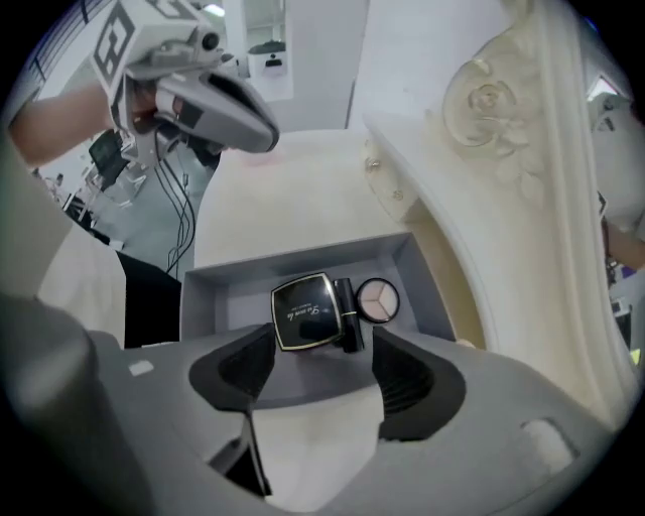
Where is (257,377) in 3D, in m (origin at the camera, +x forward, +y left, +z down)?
(0.065, 0.035, 0.066)

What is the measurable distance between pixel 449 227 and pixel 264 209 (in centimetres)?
23.2

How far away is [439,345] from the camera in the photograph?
0.049 meters

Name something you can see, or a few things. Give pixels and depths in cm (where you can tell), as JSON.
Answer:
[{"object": "dark tube", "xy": [348, 314], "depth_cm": 14.1}, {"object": "black compact", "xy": [310, 312]}, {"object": "round palette", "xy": [379, 299], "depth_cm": 15.2}, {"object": "grey box", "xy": [302, 257], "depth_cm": 13.9}, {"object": "white worktop", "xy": [282, 191], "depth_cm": 23.1}]

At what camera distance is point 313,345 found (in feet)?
0.377

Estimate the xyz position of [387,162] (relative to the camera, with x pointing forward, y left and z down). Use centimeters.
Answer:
(18.6, -9.2, -12.8)

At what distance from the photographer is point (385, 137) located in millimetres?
162

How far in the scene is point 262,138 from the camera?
94mm

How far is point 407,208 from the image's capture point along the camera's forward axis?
18.0cm

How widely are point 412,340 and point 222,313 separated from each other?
18.6 cm

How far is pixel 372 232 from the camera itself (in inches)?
8.09

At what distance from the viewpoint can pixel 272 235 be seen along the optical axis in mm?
199

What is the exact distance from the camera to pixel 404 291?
167mm

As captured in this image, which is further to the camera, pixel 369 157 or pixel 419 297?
pixel 369 157

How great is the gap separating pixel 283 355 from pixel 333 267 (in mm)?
110

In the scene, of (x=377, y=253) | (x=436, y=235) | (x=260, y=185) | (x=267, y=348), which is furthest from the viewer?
(x=260, y=185)

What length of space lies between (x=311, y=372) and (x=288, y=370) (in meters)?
0.024

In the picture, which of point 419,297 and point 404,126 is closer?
point 419,297
